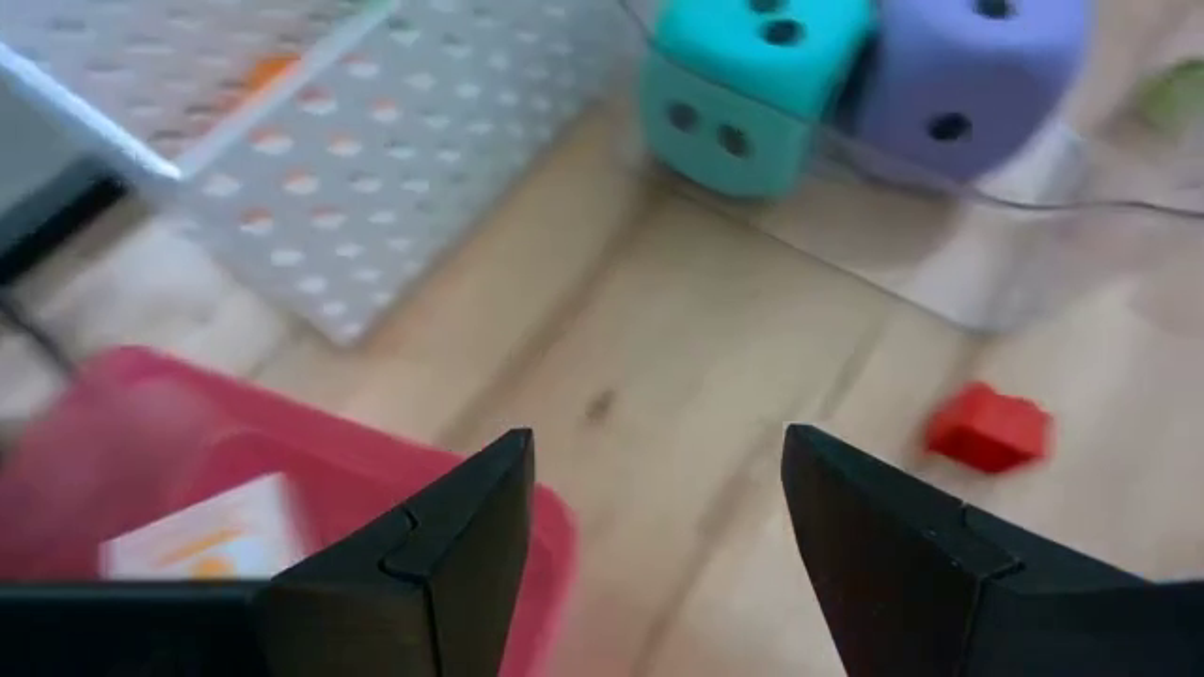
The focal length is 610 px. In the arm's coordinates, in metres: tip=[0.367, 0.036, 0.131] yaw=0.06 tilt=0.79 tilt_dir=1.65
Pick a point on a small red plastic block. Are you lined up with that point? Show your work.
Small red plastic block: at (988, 429)
Where the gripper would land if it went straight down: (641, 551)
Error right in the picture ≈ 0.130 m
Error up in the picture ≈ 0.039 m
Picture right, in the arm's axes = (cos(yaw), sin(yaw)) = (cos(0.06), sin(0.06)) = (0.998, 0.060)
Picture up, in the arm's axes = (-sin(yaw), cos(yaw)) = (-0.060, 0.998)
Move = error right × picture right + error up × picture up = 0.130 × (0.998, 0.060) + 0.039 × (-0.060, 0.998) = (0.127, 0.047) m
New position = tip + move = (0.367, 0.036) + (0.127, 0.047) = (0.494, 0.083) m
Distance to move = √(0.127² + 0.047²) = 0.135 m
Lined up (within 0.02 m)? 0.135 ≥ 0.02, so no
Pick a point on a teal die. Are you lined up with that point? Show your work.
Teal die: at (749, 57)
Where the gripper would land if it went straight down: (641, 551)
Error right in the picture ≈ 0.044 m
Error up in the picture ≈ 0.176 m
Picture right, in the arm's axes = (cos(yaw), sin(yaw)) = (cos(0.06), sin(0.06)) = (0.998, 0.060)
Picture up, in the arm's axes = (-sin(yaw), cos(yaw)) = (-0.060, 0.998)
Move = error right × picture right + error up × picture up = 0.044 × (0.998, 0.060) + 0.176 × (-0.060, 0.998) = (0.033, 0.178) m
New position = tip + move = (0.367, 0.036) + (0.033, 0.178) = (0.400, 0.214) m
Distance to move = √(0.033² + 0.178²) = 0.181 m
Lined up (within 0.02 m)? 0.181 ≥ 0.02, so no
